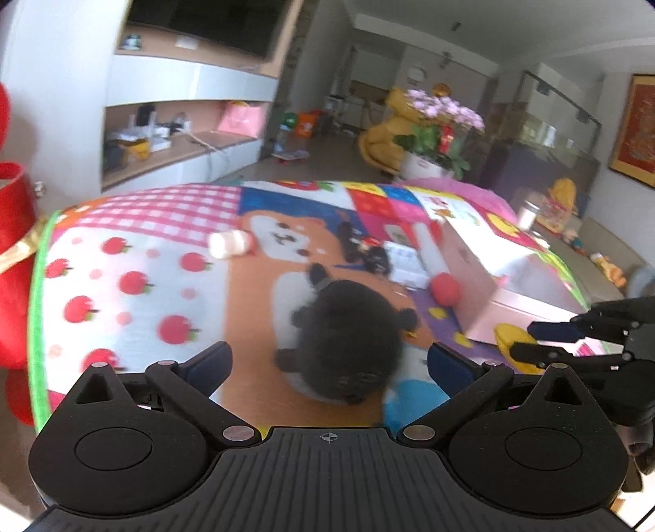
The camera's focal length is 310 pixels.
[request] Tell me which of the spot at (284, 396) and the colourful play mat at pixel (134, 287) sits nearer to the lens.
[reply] The spot at (284, 396).
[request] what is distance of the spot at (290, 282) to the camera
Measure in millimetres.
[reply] ~303mm.
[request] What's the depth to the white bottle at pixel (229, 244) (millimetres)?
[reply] ~292mm.
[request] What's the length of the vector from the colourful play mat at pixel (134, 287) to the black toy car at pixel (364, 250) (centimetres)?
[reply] ~25.3cm.
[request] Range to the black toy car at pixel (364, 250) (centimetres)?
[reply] ~36.2cm.
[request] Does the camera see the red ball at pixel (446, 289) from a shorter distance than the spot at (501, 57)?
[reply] Yes.
